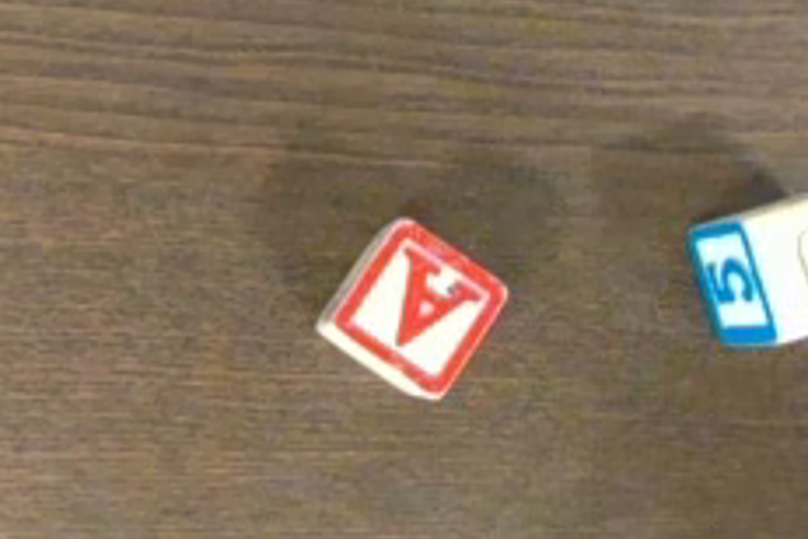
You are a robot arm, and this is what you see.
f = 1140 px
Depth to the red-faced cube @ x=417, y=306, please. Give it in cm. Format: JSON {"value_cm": 25}
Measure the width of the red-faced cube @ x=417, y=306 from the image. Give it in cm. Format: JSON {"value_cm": 3}
